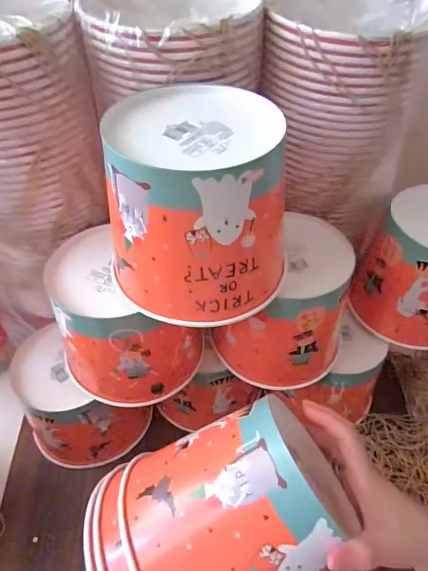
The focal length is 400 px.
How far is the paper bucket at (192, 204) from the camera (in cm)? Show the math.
Opposite edges: (192, 83), (192, 327)
Actual size ~ 20.3 cm
Size in pixels = 327 - 83 = 244 px
Distance from the camera = focal length * actual size / size in pixels = 400 * 20.3 / 244 = 33.3 cm
